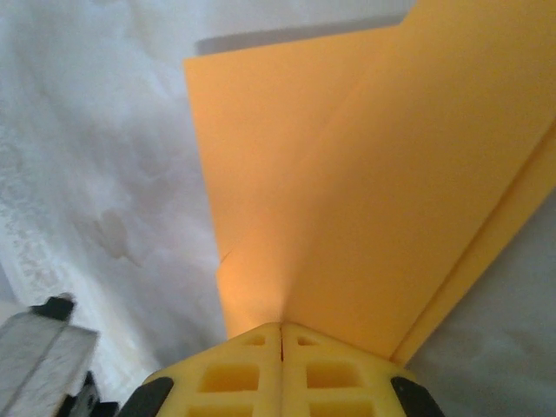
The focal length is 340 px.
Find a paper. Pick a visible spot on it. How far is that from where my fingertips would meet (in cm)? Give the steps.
Where the fingertips would meet: pixel (280, 341), depth ≈ 9.3 cm
Paper: pixel (352, 195), depth ≈ 6.6 cm
Forward = object depth - fingertip depth = 6.6 - 9.3 = -2.7 cm
Right of the fingertips ≈ 1.4 cm
Down from the fingertips ≈ -3.9 cm
Total distance = sqrt(forward^2 + right^2 + down^2) = sqrt((-2.7)^2 + 1.4^2 + (-3.9)^2) = 4.9 cm
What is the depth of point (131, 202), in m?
0.138
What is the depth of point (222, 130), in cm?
8.4
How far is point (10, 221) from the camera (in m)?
0.349
